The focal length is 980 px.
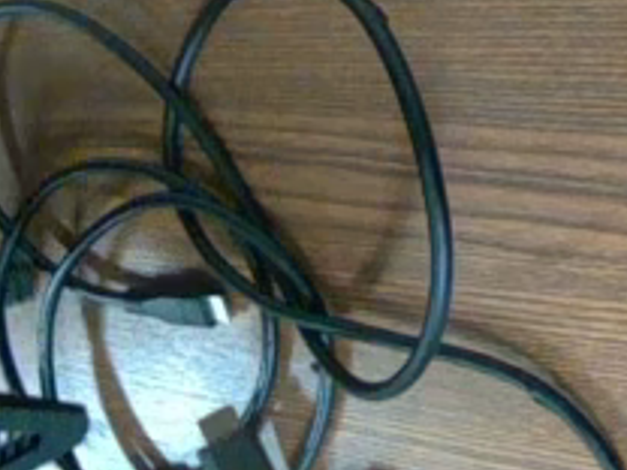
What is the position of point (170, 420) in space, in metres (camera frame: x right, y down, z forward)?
(-0.052, 0.070, 0.387)

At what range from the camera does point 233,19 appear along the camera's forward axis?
1.102 feet

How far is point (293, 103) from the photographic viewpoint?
0.33m

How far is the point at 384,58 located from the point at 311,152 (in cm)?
4.3

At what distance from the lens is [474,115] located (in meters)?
0.29

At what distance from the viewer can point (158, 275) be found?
0.38 metres

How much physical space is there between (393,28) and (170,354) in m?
0.15

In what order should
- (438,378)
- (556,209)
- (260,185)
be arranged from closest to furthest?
(556,209)
(438,378)
(260,185)

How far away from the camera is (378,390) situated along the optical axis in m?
0.32

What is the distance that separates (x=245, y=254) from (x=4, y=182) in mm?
126

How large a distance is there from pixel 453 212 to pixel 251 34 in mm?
93

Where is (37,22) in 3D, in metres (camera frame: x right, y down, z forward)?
(-0.104, -0.082, 0.392)

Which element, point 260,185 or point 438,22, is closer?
point 438,22

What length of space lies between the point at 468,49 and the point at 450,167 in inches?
1.42

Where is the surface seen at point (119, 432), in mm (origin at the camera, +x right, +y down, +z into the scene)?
(-74, 77, 404)

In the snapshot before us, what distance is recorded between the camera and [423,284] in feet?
1.02

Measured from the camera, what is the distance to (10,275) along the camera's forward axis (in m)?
0.41

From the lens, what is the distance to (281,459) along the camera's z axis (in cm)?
35.7

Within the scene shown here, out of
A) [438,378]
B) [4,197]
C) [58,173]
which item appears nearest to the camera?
[438,378]

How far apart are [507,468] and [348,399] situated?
0.200ft

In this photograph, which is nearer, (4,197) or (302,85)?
(302,85)

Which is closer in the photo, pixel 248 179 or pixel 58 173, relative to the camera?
pixel 248 179

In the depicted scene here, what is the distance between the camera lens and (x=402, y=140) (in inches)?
12.02
